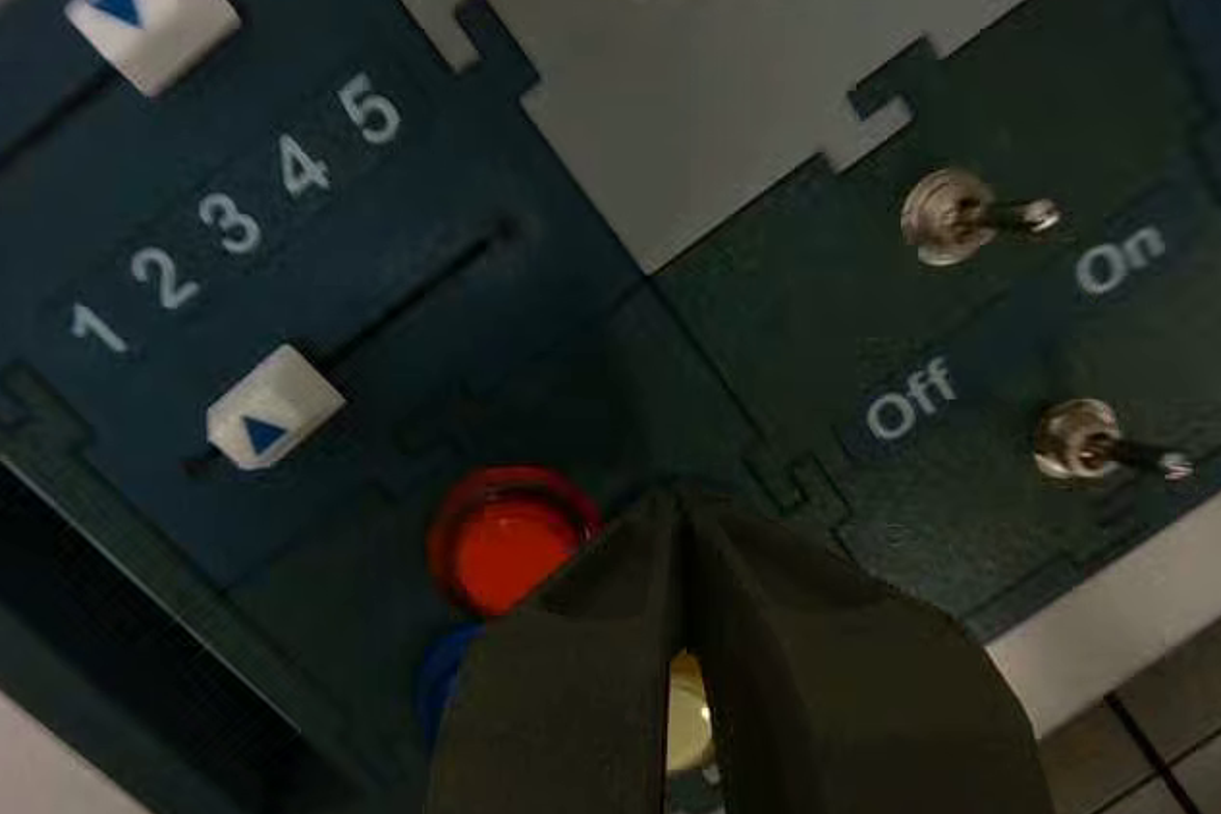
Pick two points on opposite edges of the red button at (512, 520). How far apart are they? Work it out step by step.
Physical size ≈ 3.1 cm
Edge pixels: (442, 585), (563, 474)
Size in pixels = sqrt((563 - 442)^2 + (585 - 474)^2) = 164 px
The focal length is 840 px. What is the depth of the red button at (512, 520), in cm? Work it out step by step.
Depth = focal length * physical size / size in pixels = 840 * 3.1 / 164 = 15.9 cm
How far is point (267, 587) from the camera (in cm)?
15.9
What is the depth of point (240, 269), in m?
0.142
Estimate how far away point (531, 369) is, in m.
0.152
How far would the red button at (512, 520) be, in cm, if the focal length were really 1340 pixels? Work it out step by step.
Depth = focal length * physical size / size in pixels = 1340 * 3.1 / 164 = 25.3 cm
